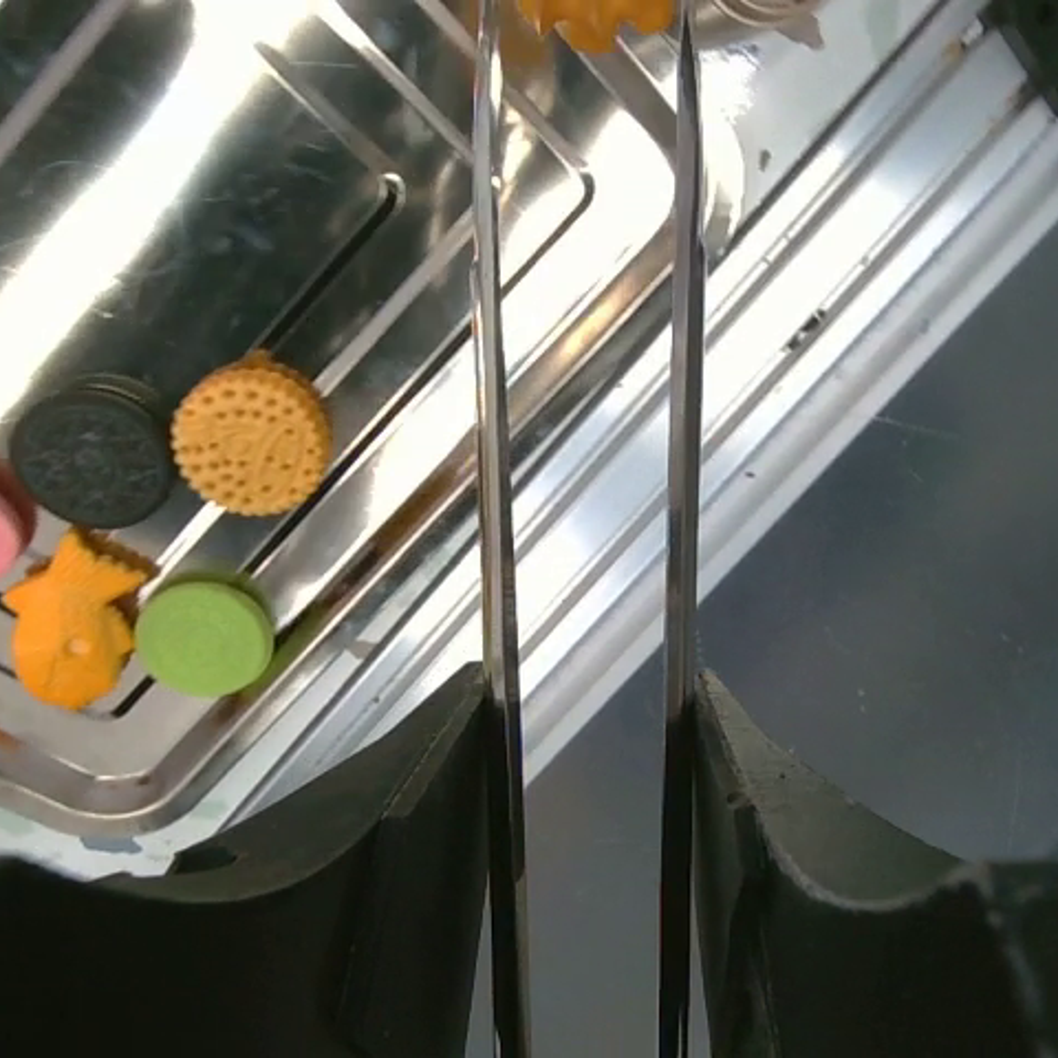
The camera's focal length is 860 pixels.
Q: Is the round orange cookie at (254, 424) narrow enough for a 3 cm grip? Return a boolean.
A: false
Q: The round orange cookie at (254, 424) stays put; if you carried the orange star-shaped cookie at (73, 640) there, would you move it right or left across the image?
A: right
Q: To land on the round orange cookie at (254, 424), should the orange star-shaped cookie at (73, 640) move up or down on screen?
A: up
